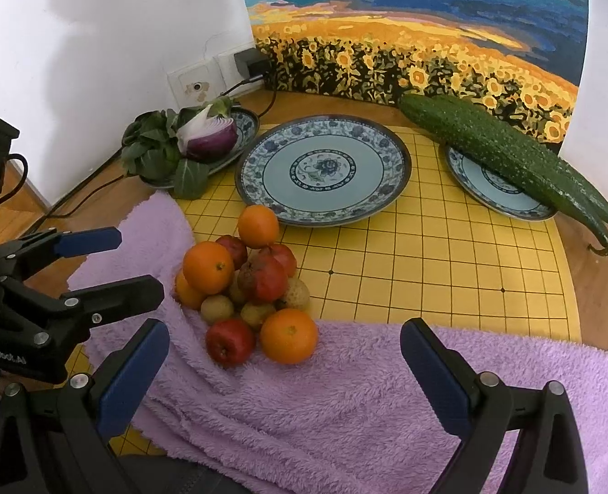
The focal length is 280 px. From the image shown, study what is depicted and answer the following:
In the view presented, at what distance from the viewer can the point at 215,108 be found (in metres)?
0.339

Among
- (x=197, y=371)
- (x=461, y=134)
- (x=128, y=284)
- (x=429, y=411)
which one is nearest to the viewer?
(x=128, y=284)

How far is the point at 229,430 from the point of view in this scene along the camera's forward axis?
13.5 cm

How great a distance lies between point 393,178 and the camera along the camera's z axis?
9.89 inches

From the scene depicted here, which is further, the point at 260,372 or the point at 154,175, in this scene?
the point at 154,175

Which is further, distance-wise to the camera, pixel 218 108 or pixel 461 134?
pixel 218 108

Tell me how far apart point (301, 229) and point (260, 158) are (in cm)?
11.1

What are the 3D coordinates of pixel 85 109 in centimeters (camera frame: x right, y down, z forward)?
(-36.2, -22.8, 31.6)

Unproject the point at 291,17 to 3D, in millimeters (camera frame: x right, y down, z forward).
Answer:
(-13, -345, 317)

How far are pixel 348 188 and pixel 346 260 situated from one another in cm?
7.6

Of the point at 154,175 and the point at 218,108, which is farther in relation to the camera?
the point at 218,108

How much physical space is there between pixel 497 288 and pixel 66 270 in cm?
47.3

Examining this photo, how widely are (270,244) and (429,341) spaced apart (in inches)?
5.67

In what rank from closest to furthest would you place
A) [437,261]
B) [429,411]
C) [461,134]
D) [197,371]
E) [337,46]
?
[429,411] → [197,371] → [437,261] → [461,134] → [337,46]

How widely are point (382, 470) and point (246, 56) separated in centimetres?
52.0

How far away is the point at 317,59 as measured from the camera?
360 mm

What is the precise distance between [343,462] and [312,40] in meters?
0.481

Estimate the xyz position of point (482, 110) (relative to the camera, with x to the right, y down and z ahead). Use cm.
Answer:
(20.4, -15.0, 24.0)

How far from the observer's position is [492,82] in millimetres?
242

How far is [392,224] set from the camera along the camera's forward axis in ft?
0.766

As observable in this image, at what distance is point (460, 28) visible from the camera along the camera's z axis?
0.702ft

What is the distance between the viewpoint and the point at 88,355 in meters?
0.182

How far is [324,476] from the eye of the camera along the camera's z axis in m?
0.112
